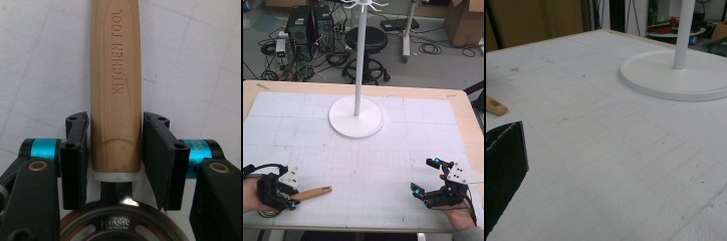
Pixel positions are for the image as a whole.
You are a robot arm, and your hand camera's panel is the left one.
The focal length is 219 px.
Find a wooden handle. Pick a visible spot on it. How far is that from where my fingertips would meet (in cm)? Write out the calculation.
Where the fingertips would meet: pixel (113, 135), depth ≈ 11.4 cm
Wooden handle: pixel (115, 86), depth ≈ 8.4 cm
Forward = object depth - fingertip depth = 8.4 - 11.4 = -3.0 cm
Right of the fingertips ≈ -0.1 cm
Down from the fingertips ≈ -2.1 cm
Total distance = sqrt(forward^2 + right^2 + down^2) = sqrt((-3.0)^2 + (-0.1)^2 + (-2.1)^2) = 3.7 cm
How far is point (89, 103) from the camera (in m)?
0.112
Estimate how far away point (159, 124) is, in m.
0.082
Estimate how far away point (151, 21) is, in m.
0.115
